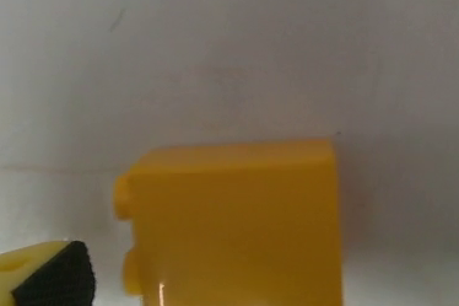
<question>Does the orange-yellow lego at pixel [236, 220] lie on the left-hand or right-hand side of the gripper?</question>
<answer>Left.</answer>
